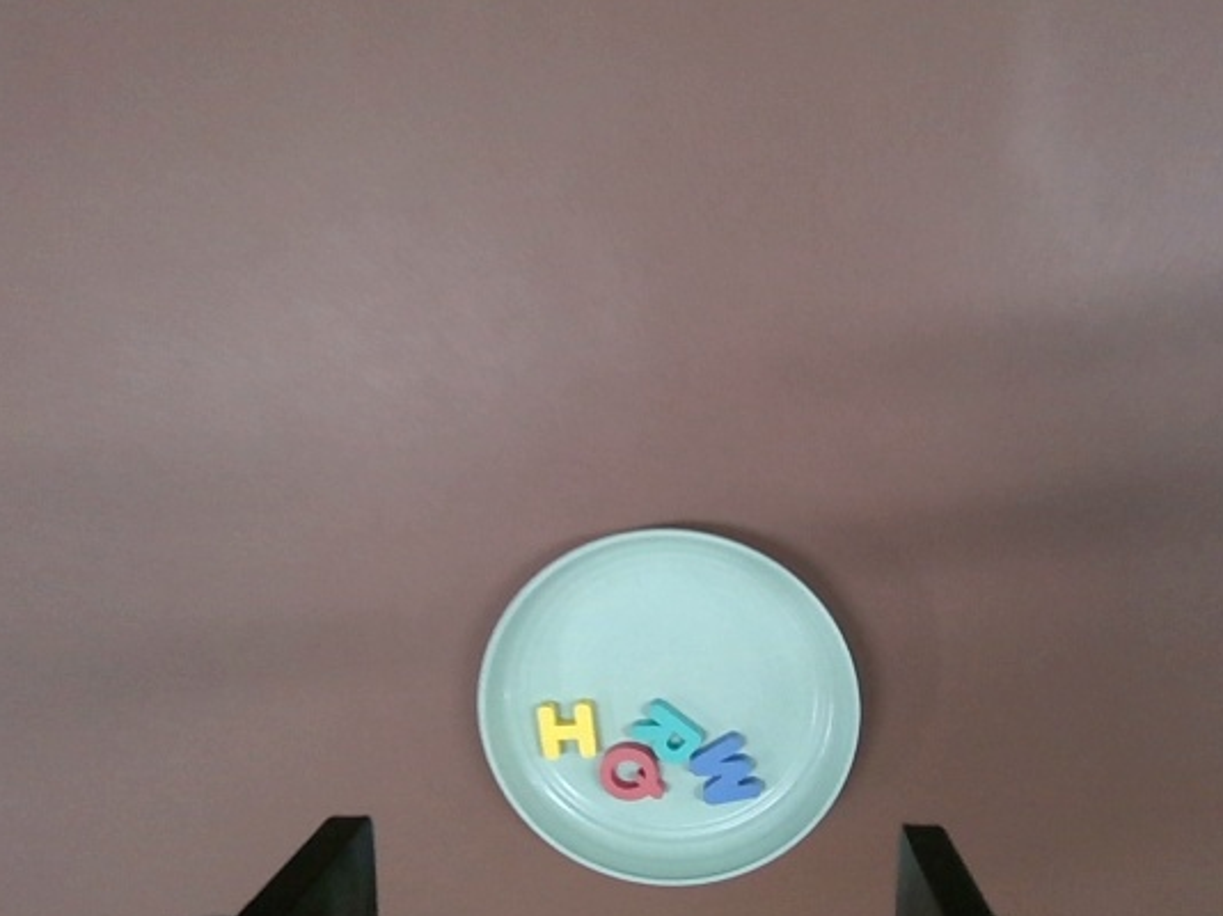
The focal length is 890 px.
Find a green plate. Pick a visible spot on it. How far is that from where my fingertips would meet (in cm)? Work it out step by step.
Where the fingertips would meet: pixel (638, 869), depth ~ 16.4 cm
Green plate: pixel (683, 617), depth ~ 47.7 cm
Ahead = object depth - fingertip depth = 47.7 - 16.4 = 31.3 cm
Right of the fingertips ~ 0.5 cm
Down from the fingertips ~ -1.8 cm
Distance = sqrt(ahead**2 + right**2 + down**2) = sqrt(31.3**2 + 0.5**2 + (-1.8)**2) = 31.4 cm
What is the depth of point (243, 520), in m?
0.474
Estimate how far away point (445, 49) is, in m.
0.423
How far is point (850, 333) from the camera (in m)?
0.447
